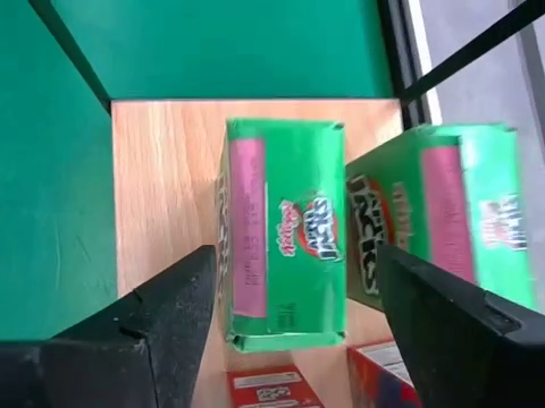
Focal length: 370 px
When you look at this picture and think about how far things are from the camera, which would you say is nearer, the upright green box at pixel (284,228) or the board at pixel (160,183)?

the upright green box

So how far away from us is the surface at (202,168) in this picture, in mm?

235 mm

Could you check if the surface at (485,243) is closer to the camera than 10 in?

yes

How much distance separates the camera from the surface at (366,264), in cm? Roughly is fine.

18 cm

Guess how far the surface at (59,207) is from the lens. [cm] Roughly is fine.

26 cm

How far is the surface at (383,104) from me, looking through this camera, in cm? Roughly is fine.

26 cm

